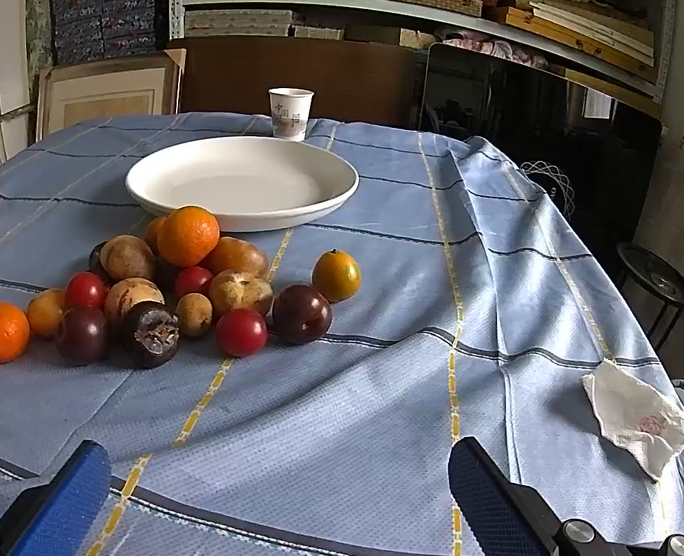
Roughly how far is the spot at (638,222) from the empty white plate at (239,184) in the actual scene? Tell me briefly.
From the spot at (638,222) to the empty white plate at (239,184) it is 65.0 inches.
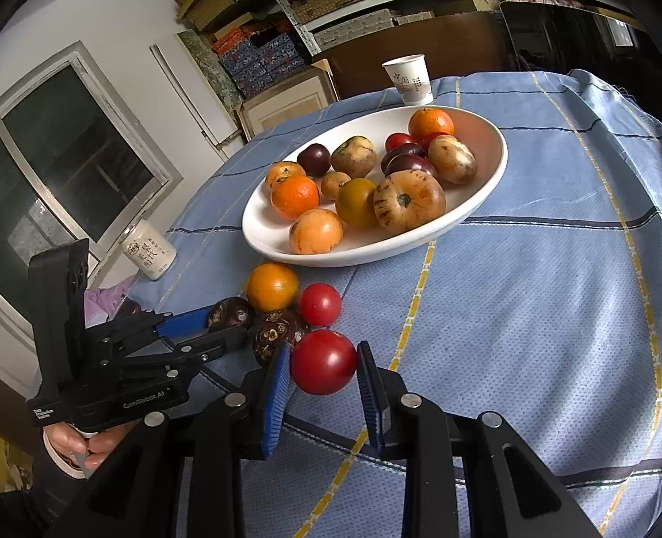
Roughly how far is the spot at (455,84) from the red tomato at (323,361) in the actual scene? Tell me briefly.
From the spot at (455,84) to the red tomato at (323,361) it is 20.2 inches.
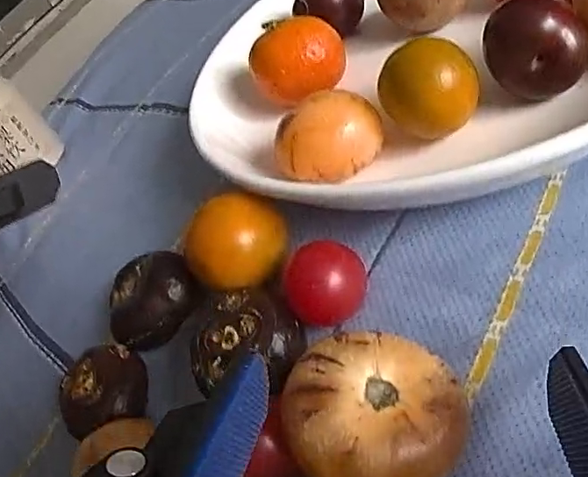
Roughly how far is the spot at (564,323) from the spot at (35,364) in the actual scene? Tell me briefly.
From the spot at (564,323) to the spot at (35,364) it is 9.9 inches.
